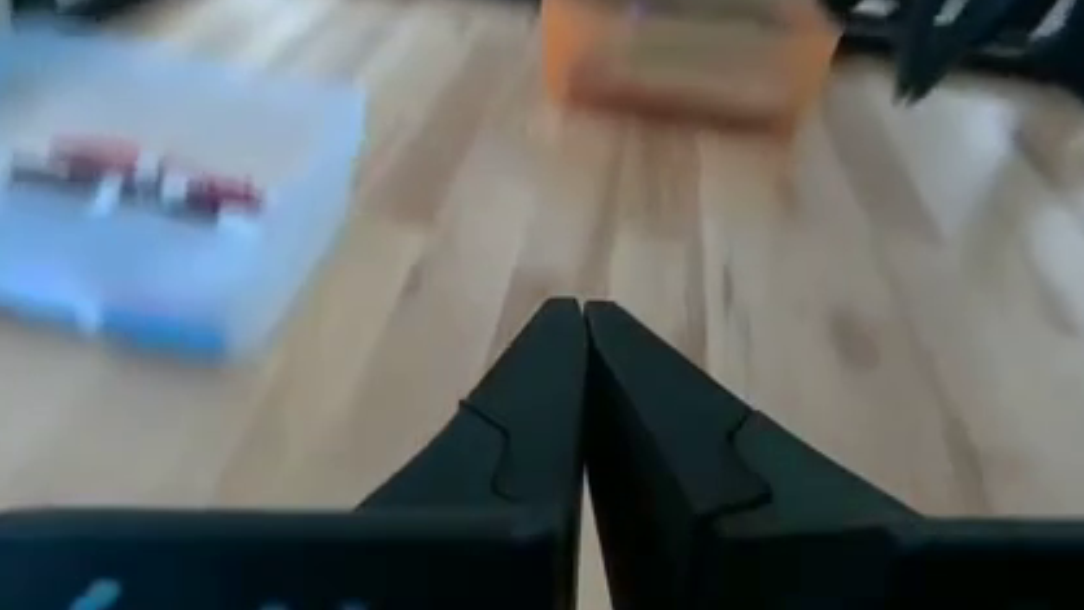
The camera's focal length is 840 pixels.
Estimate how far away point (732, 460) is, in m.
0.07
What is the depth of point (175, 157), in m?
0.41
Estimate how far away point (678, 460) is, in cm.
6.7
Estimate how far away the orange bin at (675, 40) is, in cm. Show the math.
Physical size ≈ 18.0 cm
Opposite edges: (544, 27), (832, 62)
Apparent size = √((832 − 544)² + (62 − 27)²) = 290 px
Depth = focal length × physical size ÷ apparent size = 840 × 18.0 ÷ 290 = 52.1 cm
